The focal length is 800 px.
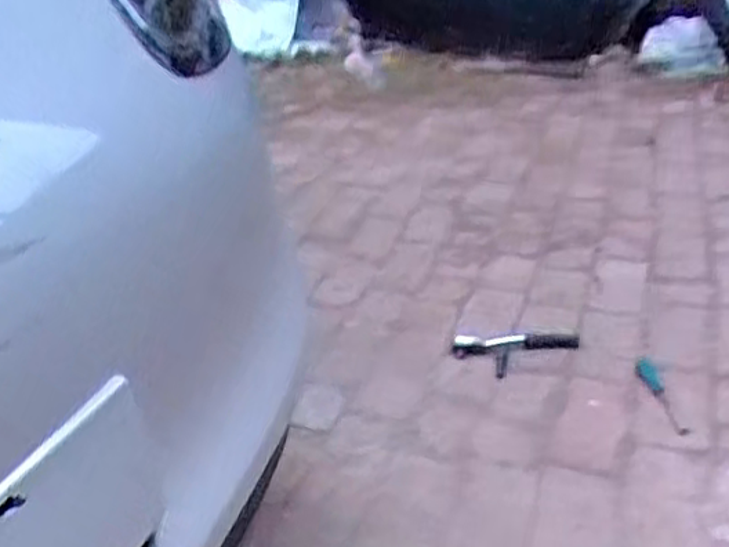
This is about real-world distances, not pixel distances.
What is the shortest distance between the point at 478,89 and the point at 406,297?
2.920 ft

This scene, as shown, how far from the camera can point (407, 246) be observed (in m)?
1.780

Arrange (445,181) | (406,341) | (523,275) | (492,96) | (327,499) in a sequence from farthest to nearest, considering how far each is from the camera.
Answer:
(492,96), (445,181), (523,275), (406,341), (327,499)

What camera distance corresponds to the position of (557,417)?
130.4 centimetres

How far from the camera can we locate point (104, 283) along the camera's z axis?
124.5 cm

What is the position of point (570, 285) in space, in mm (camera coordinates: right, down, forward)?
(441, 25, 1702)

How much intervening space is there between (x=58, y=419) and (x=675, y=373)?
1.011 meters

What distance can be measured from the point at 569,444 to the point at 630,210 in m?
0.881

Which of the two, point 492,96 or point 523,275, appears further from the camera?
point 492,96

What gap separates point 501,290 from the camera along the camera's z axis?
1.665 metres

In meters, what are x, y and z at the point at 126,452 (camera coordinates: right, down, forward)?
(-0.174, 0.131, 0.585)

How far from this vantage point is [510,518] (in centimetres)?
113.2

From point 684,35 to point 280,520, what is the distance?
197.3 centimetres

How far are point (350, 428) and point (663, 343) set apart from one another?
0.604m

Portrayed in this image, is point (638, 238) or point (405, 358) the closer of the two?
point (405, 358)

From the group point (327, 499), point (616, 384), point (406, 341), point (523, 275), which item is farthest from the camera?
point (523, 275)

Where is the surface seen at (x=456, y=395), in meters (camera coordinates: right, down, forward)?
(0.158, 0.210, 1.368)

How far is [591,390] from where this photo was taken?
135.9 centimetres

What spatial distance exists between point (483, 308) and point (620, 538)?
23.43 inches

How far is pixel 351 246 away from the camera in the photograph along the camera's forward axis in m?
1.807

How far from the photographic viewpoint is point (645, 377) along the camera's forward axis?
1.392 metres

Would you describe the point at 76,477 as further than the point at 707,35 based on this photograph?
No

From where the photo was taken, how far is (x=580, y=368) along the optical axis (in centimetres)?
141.2
